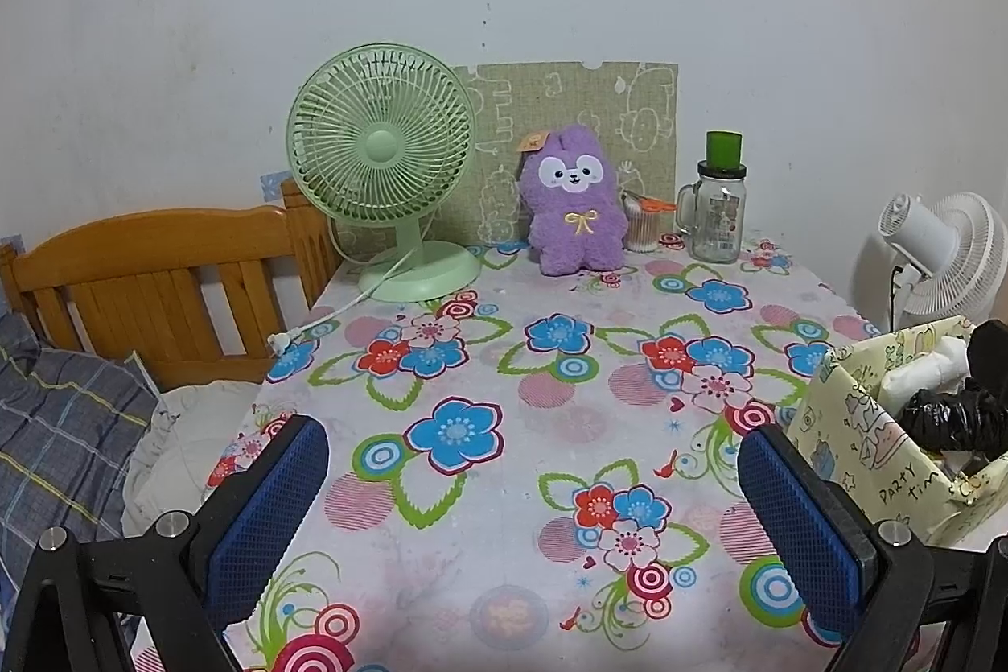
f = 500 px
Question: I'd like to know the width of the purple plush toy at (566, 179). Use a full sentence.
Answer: The purple plush toy at (566, 179) measures 126 millimetres across.

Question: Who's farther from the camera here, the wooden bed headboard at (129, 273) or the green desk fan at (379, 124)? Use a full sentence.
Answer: Given the wooden bed headboard at (129, 273) and the green desk fan at (379, 124), the farther one from the lens is the wooden bed headboard.

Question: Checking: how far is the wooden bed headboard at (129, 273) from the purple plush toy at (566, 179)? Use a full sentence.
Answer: The straight-line distance between the wooden bed headboard at (129, 273) and the purple plush toy at (566, 179) is 824 millimetres.

